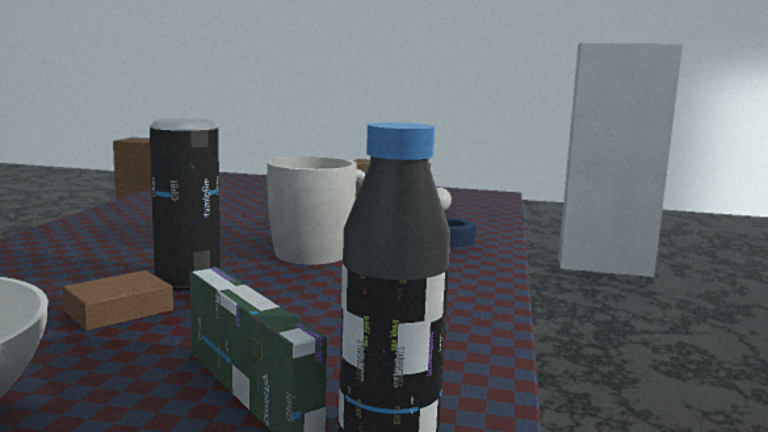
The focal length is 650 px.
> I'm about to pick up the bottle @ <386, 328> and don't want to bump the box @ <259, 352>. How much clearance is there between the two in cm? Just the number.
0.7
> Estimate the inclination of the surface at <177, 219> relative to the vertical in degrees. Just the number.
0
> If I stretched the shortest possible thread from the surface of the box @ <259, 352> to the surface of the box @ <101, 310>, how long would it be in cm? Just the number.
7.5
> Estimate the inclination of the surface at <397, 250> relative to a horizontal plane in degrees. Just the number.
89
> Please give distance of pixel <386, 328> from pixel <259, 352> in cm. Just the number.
8.2
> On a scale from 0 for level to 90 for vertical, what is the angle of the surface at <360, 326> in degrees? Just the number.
90
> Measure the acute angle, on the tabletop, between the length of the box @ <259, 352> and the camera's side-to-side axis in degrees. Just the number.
52
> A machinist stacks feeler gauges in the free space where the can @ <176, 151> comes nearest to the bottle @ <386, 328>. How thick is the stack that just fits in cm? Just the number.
23.1
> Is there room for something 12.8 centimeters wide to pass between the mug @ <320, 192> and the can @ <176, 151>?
No.
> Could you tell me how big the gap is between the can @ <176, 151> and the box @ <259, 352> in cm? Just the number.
11.2
